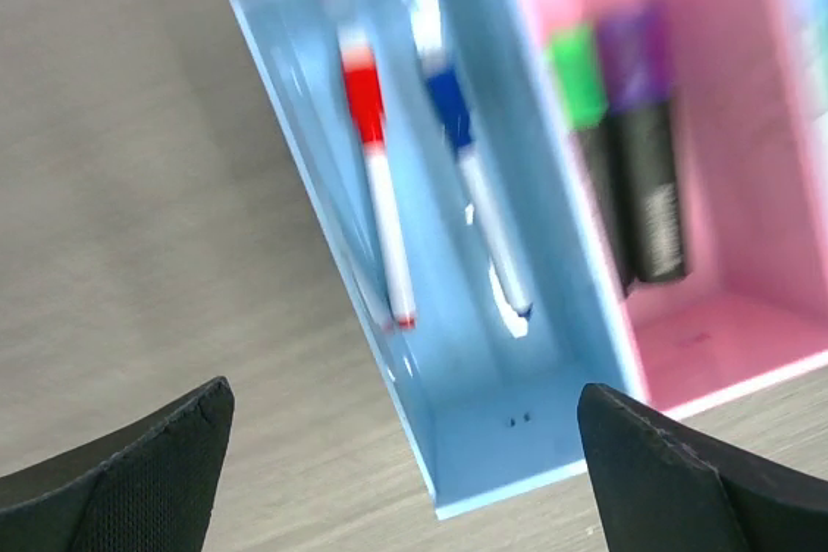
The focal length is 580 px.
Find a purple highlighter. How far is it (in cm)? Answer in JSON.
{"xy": [630, 37], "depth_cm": 21.3}
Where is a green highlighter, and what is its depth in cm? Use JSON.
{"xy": [571, 49], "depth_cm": 21.3}
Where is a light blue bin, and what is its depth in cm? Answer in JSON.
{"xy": [483, 382], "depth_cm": 25.4}
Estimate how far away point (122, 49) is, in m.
0.218
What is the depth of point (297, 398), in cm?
25.2
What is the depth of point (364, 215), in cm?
23.5
